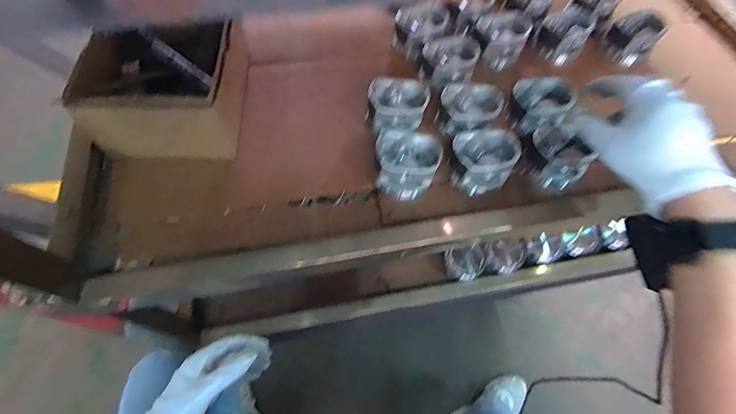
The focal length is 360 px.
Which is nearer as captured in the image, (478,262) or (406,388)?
(478,262)

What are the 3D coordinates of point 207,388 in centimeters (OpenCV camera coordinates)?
(-16.7, 18.9, 37.6)

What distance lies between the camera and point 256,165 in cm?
43.7

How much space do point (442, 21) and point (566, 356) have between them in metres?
1.03

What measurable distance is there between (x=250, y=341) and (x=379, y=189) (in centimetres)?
24.4

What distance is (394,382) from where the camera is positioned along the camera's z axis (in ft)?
3.60

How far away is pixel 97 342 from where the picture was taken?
3.723ft

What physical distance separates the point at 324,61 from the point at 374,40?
91 mm

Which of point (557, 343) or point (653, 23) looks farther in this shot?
point (557, 343)

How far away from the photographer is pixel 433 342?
1.12m

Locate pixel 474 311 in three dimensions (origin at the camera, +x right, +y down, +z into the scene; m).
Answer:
(0.336, 0.330, 1.139)

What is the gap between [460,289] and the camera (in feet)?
2.25

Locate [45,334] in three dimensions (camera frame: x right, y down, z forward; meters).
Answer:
(-0.964, 0.380, 1.080)

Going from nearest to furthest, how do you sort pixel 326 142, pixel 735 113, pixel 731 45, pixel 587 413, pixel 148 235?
pixel 148 235 → pixel 326 142 → pixel 735 113 → pixel 731 45 → pixel 587 413

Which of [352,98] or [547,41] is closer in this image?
[352,98]

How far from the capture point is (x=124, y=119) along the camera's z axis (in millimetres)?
409

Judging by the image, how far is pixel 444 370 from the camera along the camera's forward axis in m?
1.09

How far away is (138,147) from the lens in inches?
16.96

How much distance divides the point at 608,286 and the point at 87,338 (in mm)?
1599

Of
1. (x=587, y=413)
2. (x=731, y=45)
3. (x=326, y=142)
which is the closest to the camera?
(x=326, y=142)

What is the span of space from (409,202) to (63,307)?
361 millimetres

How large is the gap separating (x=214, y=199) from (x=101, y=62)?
19.5 centimetres

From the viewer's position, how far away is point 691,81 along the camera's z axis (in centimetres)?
56.4
